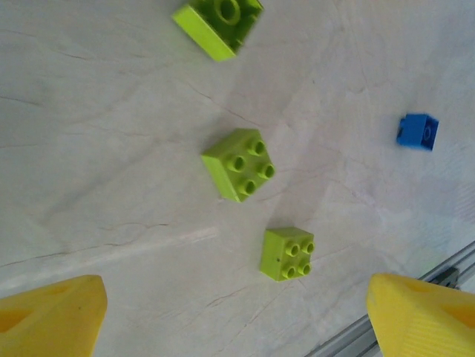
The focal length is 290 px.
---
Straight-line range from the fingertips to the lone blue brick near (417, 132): 271mm.
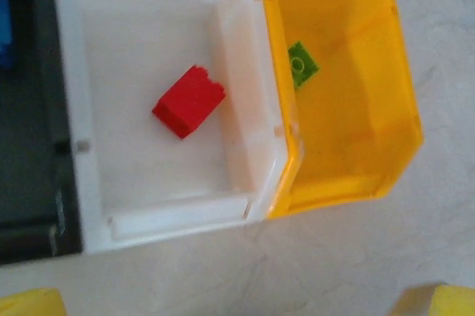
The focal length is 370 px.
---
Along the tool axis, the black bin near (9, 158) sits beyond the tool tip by 144mm.
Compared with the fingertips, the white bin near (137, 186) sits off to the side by 76mm left.
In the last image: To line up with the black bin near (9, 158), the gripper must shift left.
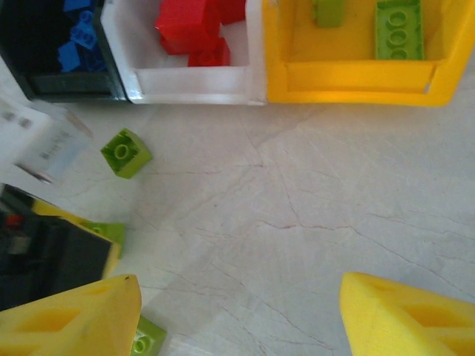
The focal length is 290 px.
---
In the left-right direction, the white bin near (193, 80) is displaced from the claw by 34mm left.
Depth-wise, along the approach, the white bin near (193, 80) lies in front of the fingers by 169mm.
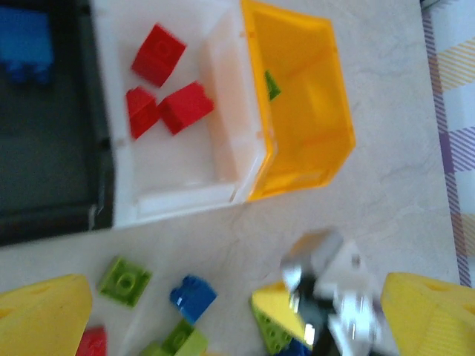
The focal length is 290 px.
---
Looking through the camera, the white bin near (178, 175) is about 287mm away.
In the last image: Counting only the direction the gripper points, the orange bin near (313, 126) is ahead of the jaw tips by 268mm.
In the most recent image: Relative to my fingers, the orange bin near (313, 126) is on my right.
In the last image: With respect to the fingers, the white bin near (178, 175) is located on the left.
